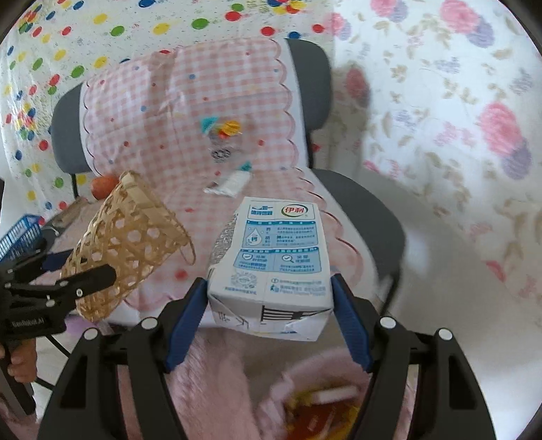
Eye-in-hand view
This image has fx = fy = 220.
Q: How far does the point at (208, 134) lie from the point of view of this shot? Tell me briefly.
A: 45.9 cm or so.
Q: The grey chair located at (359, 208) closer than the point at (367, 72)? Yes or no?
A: yes
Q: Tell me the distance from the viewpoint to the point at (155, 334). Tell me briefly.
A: Depth: 6.5 cm.
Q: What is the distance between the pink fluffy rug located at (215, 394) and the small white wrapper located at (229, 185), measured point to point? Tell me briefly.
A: I'd say 36.8 cm.
